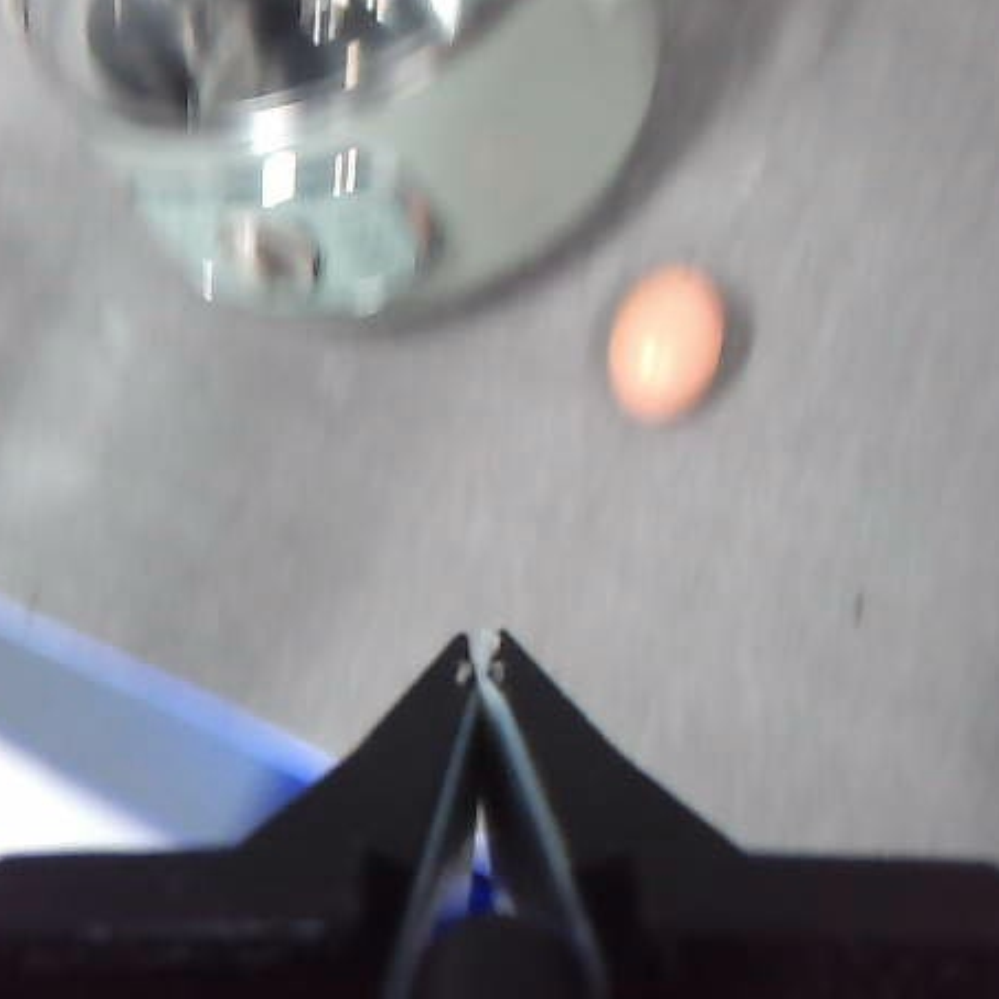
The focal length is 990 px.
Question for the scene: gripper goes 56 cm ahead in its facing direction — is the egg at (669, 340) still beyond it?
no
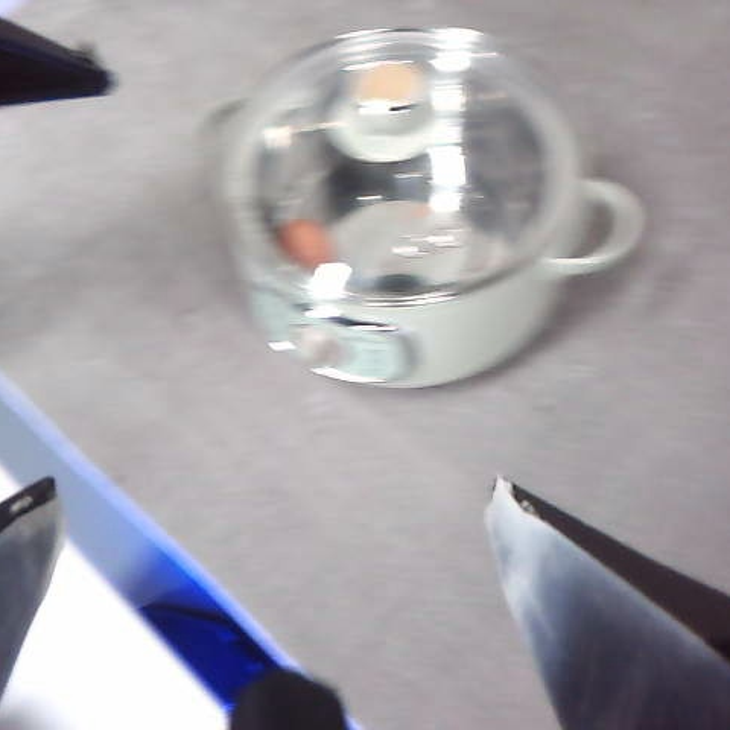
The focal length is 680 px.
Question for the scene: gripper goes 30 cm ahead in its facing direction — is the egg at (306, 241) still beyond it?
yes
